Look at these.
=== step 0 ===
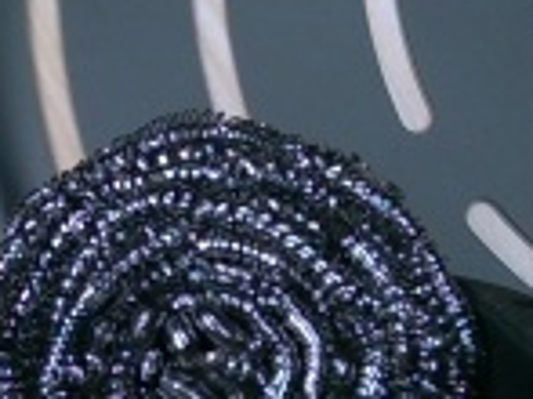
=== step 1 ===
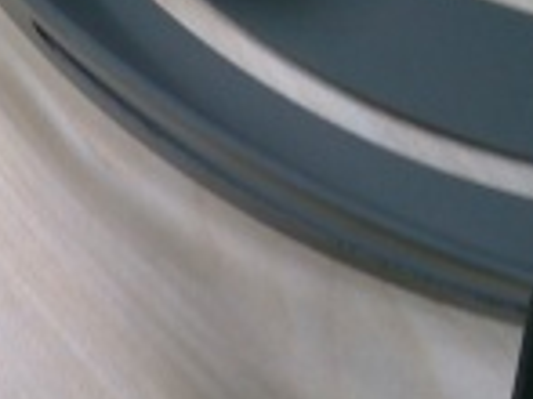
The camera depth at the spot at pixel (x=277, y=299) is 17.1 cm.
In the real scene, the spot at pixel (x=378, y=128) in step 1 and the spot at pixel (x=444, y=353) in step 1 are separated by 5.0 cm, point to point.
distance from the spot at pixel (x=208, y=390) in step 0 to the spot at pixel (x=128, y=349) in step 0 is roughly 0.8 cm
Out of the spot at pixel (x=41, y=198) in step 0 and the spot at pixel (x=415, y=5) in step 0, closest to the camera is the spot at pixel (x=41, y=198) in step 0.
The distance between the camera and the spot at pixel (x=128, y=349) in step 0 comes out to 6.6 cm.
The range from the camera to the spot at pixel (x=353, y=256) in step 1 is 17.2 cm.
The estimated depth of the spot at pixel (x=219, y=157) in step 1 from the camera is 15.2 cm.
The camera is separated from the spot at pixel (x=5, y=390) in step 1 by 16.3 cm.
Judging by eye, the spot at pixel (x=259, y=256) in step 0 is 6.8 cm from the camera.
